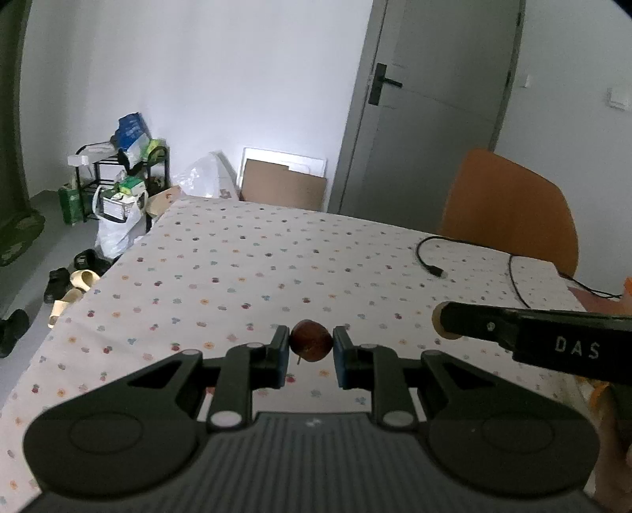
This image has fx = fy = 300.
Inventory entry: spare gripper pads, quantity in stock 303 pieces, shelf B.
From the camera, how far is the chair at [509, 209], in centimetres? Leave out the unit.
63.3
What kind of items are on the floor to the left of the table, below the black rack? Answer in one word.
Shoes
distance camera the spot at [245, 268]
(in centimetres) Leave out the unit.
30.3
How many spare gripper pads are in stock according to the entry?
303 pieces
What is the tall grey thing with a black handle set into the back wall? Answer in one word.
Door
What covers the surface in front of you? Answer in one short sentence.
A pale covering with a pattern of small coloured shapes is spread over the table.
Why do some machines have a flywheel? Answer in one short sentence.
A flywheel stores rotational energy and helps keep the machine's speed steady.
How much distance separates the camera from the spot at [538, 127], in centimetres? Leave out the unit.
103.0
